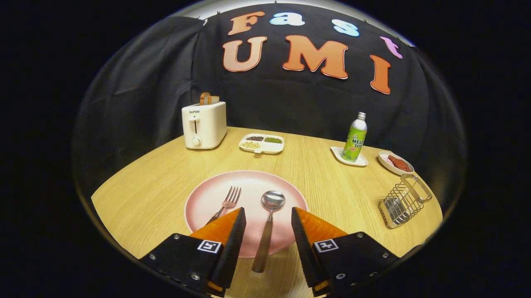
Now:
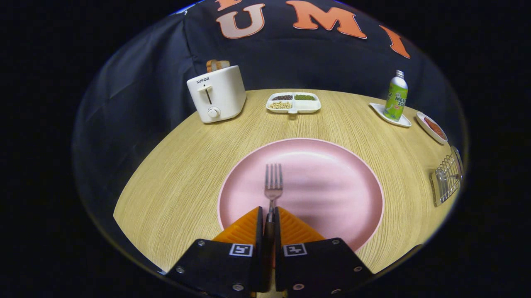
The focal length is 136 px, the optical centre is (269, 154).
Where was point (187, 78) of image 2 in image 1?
[182, 102]
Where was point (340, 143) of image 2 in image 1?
[289, 178]
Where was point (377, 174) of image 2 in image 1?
[316, 202]
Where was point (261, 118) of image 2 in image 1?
[232, 153]
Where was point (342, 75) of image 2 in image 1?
[314, 121]
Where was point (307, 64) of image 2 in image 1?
[285, 109]
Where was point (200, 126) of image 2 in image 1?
[183, 150]
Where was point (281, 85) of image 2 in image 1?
[258, 126]
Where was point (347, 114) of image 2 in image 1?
[305, 156]
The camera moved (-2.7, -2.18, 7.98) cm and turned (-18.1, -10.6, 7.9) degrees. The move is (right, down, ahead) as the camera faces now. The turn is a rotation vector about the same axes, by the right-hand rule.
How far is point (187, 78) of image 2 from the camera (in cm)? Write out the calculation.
Match in image 1: (182, 102)
Lens distortion: too large to triangulate
Depth: about 60.8 cm
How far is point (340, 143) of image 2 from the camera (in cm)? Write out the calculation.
Match in image 1: (289, 178)
Lens distortion: too large to triangulate
Depth: about 24.3 cm
